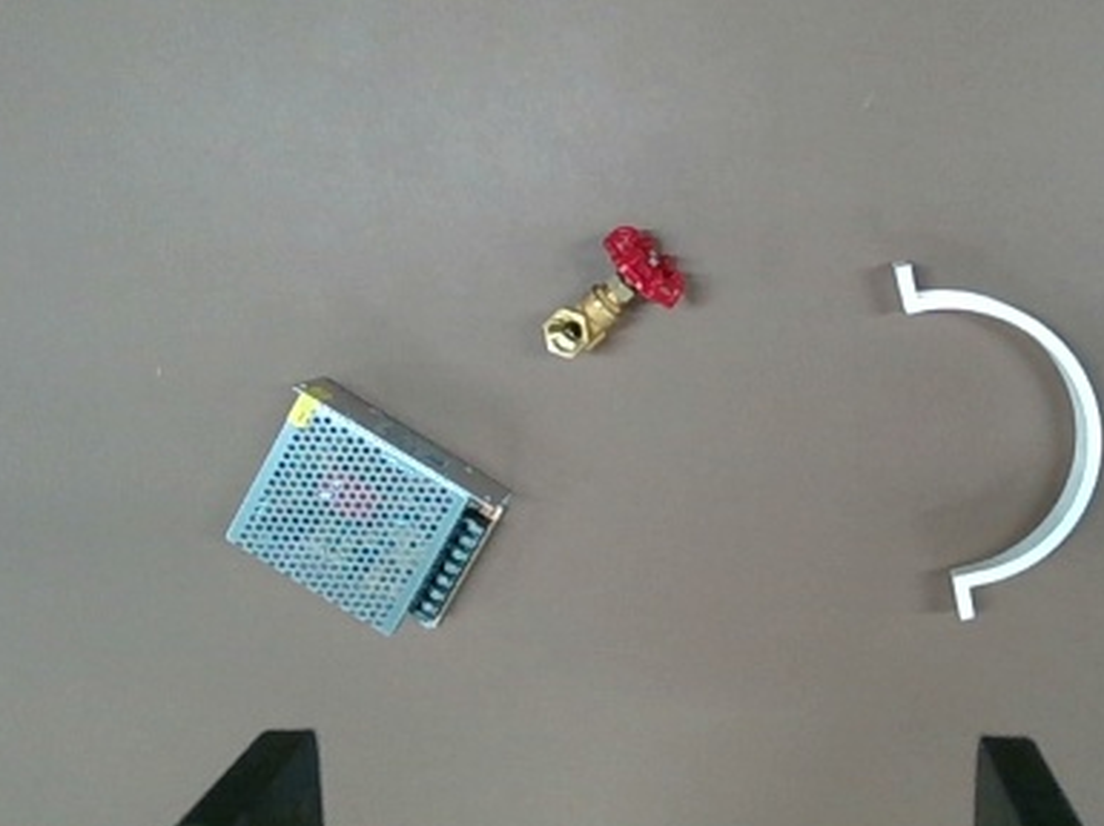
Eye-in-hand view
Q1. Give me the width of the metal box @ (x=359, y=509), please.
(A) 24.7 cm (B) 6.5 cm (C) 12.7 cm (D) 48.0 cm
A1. (C) 12.7 cm

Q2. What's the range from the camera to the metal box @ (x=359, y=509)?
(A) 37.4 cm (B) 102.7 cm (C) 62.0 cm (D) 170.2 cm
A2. (C) 62.0 cm

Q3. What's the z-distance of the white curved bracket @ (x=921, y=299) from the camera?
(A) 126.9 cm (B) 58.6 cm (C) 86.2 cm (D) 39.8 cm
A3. (B) 58.6 cm

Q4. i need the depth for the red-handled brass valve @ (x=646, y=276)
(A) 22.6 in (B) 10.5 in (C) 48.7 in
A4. (A) 22.6 in

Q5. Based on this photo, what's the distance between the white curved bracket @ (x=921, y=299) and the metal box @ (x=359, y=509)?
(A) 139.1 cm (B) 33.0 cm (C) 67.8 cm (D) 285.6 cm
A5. (B) 33.0 cm

